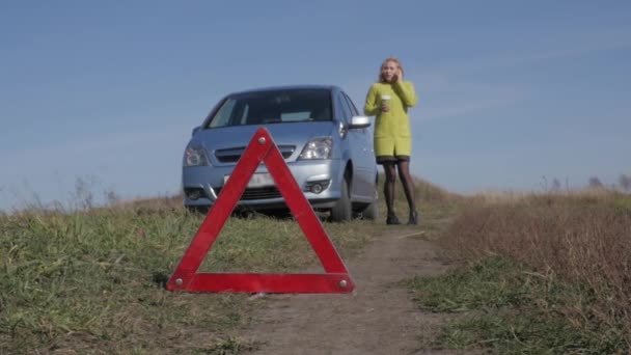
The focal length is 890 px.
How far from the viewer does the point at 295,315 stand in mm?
4586

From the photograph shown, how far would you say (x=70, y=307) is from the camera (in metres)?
4.22

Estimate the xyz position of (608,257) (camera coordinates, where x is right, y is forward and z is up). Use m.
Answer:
(1.57, 4.77, -0.43)

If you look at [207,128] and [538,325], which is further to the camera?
[207,128]

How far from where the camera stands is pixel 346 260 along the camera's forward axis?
286 inches

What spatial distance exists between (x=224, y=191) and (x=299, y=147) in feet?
17.1

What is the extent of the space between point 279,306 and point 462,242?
2.83 meters

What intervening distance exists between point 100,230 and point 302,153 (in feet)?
13.7

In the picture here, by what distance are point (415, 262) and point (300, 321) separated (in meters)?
2.72

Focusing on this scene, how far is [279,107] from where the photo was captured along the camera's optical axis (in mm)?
11266

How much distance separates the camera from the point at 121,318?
4.24 metres

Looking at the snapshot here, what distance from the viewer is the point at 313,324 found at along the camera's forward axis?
4305 mm

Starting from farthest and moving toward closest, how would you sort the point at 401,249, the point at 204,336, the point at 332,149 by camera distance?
1. the point at 332,149
2. the point at 401,249
3. the point at 204,336

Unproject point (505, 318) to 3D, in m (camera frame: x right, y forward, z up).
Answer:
(0.86, 4.05, -0.64)

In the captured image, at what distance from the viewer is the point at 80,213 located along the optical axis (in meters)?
7.67

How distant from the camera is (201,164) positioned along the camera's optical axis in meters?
10.4

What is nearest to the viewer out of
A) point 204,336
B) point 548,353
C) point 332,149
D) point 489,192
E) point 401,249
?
point 548,353

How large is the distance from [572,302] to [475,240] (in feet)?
10.6

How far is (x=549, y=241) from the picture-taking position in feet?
19.5

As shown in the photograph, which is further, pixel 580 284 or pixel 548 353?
pixel 580 284

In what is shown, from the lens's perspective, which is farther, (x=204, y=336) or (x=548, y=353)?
(x=204, y=336)

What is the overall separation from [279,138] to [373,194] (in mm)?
3190

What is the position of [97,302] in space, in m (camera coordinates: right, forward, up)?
(-1.11, 4.52, -0.63)
